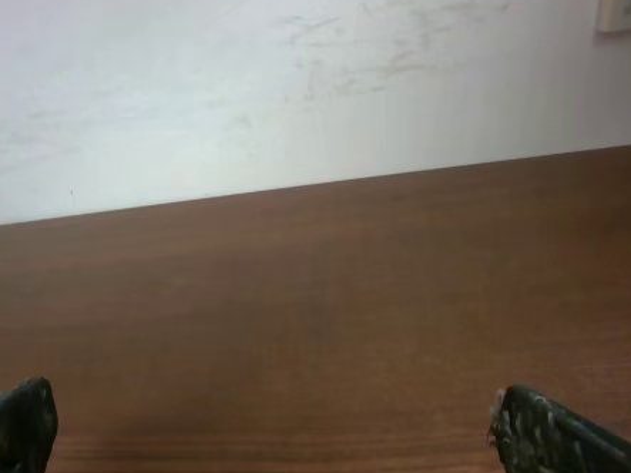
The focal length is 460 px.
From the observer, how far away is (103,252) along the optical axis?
53.7 centimetres

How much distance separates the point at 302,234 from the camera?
0.513m

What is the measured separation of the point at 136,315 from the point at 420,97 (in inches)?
16.27

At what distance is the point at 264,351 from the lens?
359 mm

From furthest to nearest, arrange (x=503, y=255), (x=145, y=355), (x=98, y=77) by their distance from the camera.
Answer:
(x=98, y=77) → (x=503, y=255) → (x=145, y=355)

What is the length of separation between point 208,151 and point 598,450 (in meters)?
0.583

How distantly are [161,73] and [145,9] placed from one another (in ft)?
0.237

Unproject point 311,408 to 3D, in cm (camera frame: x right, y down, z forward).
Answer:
(-0.3, 11.4, 30.8)

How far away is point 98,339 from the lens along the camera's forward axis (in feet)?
1.294

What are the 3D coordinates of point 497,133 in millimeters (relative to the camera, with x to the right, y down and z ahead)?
(228, -130, 599)

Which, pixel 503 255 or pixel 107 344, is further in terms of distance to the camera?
pixel 503 255

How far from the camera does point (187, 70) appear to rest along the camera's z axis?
0.554 metres

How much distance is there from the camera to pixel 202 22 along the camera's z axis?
1.731ft

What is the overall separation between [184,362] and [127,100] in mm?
371

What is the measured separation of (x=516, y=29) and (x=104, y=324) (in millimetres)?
543

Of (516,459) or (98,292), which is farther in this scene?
(98,292)

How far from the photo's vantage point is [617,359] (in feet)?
1.037

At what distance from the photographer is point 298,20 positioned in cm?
53.0

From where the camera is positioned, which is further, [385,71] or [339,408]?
[385,71]

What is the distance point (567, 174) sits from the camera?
1.830 ft

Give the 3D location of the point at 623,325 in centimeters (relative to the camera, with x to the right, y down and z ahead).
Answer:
(21.7, 6.3, 34.2)

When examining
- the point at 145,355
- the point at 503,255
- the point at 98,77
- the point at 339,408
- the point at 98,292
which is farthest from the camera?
the point at 98,77

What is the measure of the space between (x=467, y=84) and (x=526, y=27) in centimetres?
8.3
